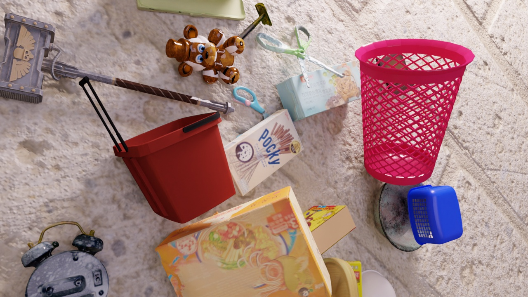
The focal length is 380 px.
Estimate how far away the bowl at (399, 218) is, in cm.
77.2
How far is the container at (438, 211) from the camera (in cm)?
75.0
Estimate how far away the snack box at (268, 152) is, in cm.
63.1
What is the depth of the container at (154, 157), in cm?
49.7
